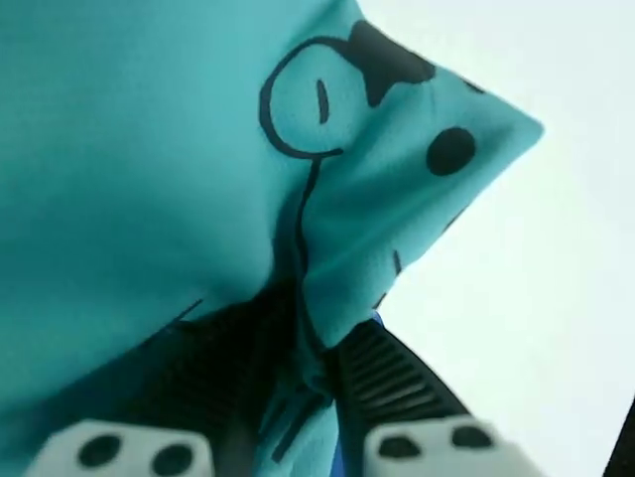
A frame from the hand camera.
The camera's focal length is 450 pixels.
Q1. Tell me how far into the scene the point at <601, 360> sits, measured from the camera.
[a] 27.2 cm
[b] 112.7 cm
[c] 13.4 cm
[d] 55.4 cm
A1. a

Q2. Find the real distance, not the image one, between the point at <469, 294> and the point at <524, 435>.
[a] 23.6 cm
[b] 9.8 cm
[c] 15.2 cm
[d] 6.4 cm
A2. b

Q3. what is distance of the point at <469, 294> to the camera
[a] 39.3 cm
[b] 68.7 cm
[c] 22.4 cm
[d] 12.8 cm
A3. c

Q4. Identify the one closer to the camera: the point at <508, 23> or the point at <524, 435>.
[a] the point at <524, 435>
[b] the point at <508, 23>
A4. b

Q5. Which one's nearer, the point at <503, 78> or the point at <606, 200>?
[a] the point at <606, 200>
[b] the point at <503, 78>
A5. b

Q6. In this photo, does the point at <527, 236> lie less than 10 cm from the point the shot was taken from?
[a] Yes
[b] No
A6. b

